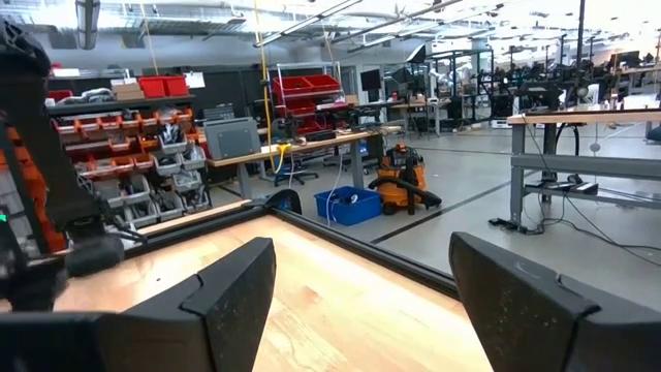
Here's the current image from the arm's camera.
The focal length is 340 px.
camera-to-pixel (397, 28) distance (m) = 5.04
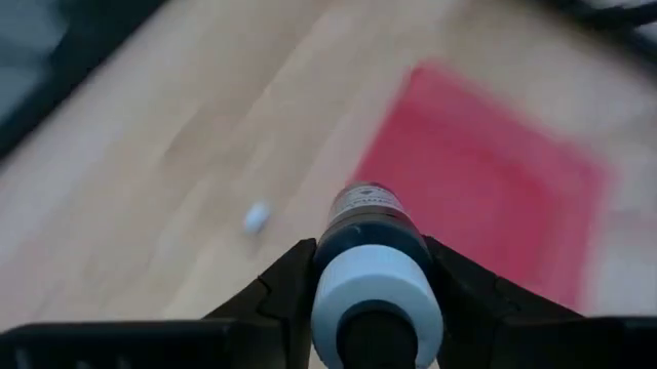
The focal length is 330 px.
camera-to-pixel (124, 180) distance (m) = 0.34
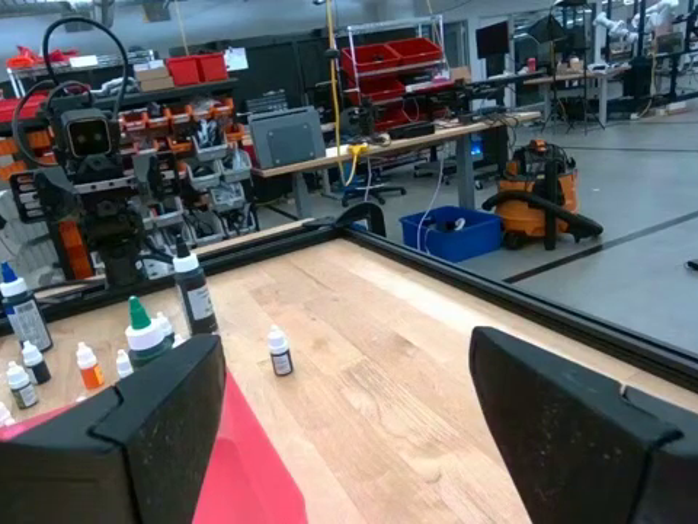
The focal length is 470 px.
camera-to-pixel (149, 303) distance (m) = 0.64
